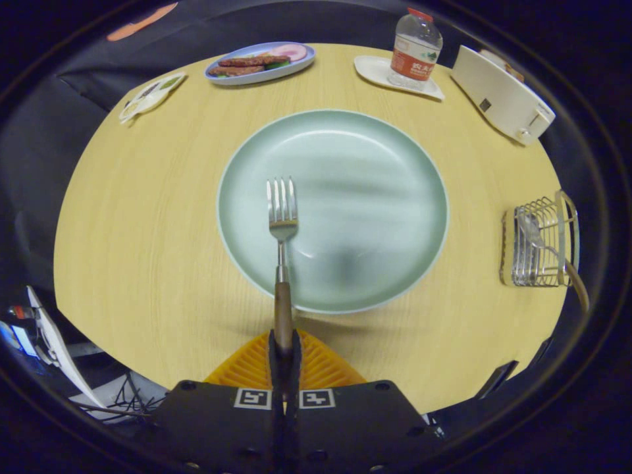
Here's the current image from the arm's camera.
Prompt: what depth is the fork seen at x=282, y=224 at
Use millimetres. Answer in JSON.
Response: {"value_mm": 172}

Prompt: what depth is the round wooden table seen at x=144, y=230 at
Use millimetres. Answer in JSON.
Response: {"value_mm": 186}

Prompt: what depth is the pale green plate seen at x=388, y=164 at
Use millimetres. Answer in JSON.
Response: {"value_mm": 185}

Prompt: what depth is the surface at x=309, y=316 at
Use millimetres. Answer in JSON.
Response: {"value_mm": 166}

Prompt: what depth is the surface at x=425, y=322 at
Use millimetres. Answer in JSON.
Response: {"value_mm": 161}

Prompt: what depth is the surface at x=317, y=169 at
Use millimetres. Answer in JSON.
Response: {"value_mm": 186}

